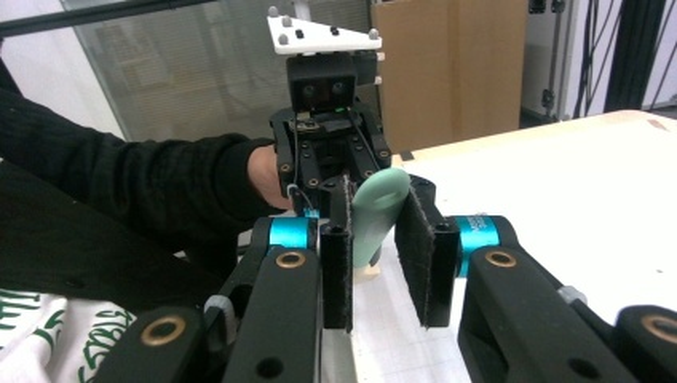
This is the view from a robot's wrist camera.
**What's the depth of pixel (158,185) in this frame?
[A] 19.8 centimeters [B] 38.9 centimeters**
[B]

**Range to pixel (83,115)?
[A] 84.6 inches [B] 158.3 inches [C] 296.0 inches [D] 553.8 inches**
[A]

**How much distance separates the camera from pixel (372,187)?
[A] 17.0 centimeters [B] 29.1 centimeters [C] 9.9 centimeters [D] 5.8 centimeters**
[C]

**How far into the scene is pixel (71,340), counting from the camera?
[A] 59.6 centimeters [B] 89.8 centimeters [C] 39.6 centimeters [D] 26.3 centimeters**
[D]

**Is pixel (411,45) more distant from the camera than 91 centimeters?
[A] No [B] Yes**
[B]

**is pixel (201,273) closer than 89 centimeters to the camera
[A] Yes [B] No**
[A]

